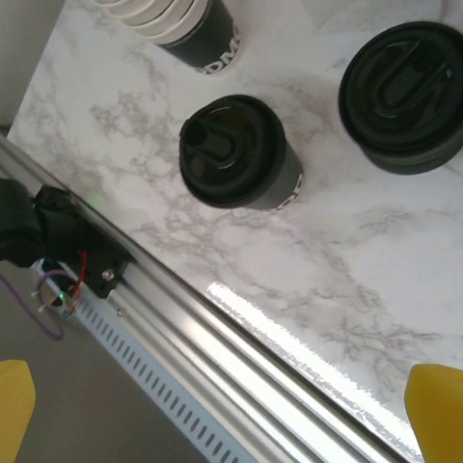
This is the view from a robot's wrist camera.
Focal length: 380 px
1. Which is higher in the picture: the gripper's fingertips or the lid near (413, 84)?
the lid near (413, 84)
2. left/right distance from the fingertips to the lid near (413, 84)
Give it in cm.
right: 12.3
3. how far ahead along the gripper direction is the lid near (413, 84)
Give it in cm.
19.1
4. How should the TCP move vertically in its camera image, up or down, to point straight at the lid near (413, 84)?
up
